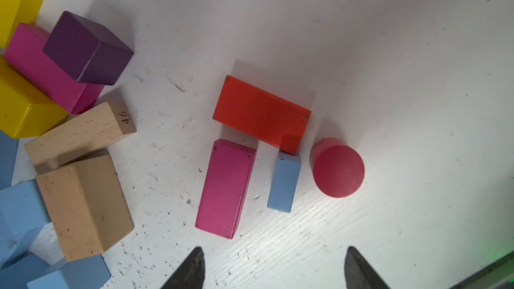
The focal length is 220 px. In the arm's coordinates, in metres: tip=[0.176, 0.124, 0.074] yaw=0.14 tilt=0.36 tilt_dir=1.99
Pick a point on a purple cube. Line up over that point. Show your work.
Purple cube: pixel (88, 49)
Going straight down, the gripper lands at: (283, 213)
Error right in the picture ≈ -0.118 m
Error up in the picture ≈ 0.091 m
Picture right, in the arm's axes = (cos(yaw), sin(yaw)) = (cos(0.14), sin(0.14)) = (0.990, 0.140)
Picture up, in the arm's axes = (-sin(yaw), cos(yaw)) = (-0.140, 0.990)
Move = error right × picture right + error up × picture up = -0.118 × (0.990, 0.140) + 0.091 × (-0.140, 0.990) = (-0.130, 0.074) m
Target = tip + move = (0.176, 0.124) + (-0.130, 0.074) = (0.046, 0.198) m
Distance to move = √((-0.130)² + 0.074²) = 0.150 m
Lined up already (within 0.02 m)? 0.150 ≥ 0.02, so no
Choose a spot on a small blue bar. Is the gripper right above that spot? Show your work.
Small blue bar: pixel (284, 181)
Going straight down, the gripper lands at: (283, 213)
Error right in the picture ≈ 0.001 m
Error up in the picture ≈ 0.019 m
Picture right, in the arm's axes = (cos(yaw), sin(yaw)) = (cos(0.14), sin(0.14)) = (0.990, 0.140)
Picture up, in the arm's axes = (-sin(yaw), cos(yaw)) = (-0.140, 0.990)
Move = error right × picture right + error up × picture up = 0.001 × (0.990, 0.140) + 0.019 × (-0.140, 0.990) = (-0.002, 0.019) m
Target = tip + move = (0.176, 0.124) + (-0.002, 0.019) = (0.174, 0.143) m
Distance to move = √((-0.002)² + 0.019²) = 0.019 m
Lined up (within 0.02 m)? 0.019 < 0.02, so yes
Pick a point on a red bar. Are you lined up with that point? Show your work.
Red bar: pixel (261, 113)
Going straight down, the gripper lands at: (283, 213)
Error right in the picture ≈ -0.015 m
Error up in the picture ≈ 0.056 m
Picture right, in the arm's axes = (cos(yaw), sin(yaw)) = (cos(0.14), sin(0.14)) = (0.990, 0.140)
Picture up, in the arm's axes = (-sin(yaw), cos(yaw)) = (-0.140, 0.990)
Move = error right × picture right + error up × picture up = -0.015 × (0.990, 0.140) + 0.056 × (-0.140, 0.990) = (-0.023, 0.053) m
Target = tip + move = (0.176, 0.124) + (-0.023, 0.053) = (0.153, 0.177) m
Distance to move = √((-0.023)² + 0.053²) = 0.058 m
Lined up (within 0.02 m)? 0.058 ≥ 0.02, so no
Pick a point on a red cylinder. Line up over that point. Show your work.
Red cylinder: pixel (337, 170)
Going straight down, the gripper lands at: (283, 213)
Error right in the picture ≈ 0.031 m
Error up in the picture ≈ 0.026 m
Picture right, in the arm's axes = (cos(yaw), sin(yaw)) = (cos(0.14), sin(0.14)) = (0.990, 0.140)
Picture up, in the arm's axes = (-sin(yaw), cos(yaw)) = (-0.140, 0.990)
Move = error right × picture right + error up × picture up = 0.031 × (0.990, 0.140) + 0.026 × (-0.140, 0.990) = (0.027, 0.030) m
Target = tip + move = (0.176, 0.124) + (0.027, 0.030) = (0.203, 0.154) m
Distance to move = √(0.027² + 0.030²) = 0.040 m
Lined up already (within 0.02 m)? 0.040 ≥ 0.02, so no
